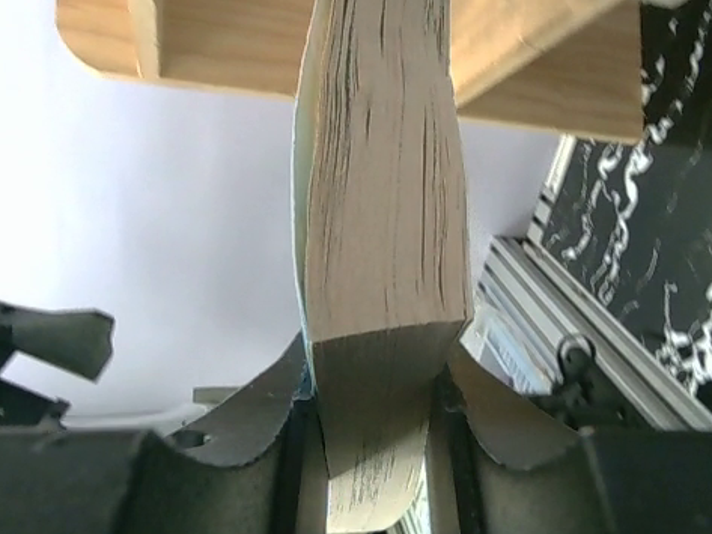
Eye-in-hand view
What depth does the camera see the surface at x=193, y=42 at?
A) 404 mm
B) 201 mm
A
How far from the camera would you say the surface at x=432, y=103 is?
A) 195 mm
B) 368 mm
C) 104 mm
C
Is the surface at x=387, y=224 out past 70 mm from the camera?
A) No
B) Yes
B
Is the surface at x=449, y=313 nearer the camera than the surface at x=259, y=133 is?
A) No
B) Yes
B
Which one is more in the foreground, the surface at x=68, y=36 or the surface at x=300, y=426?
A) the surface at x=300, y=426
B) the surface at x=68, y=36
A
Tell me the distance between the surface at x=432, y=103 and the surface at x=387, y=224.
25 mm
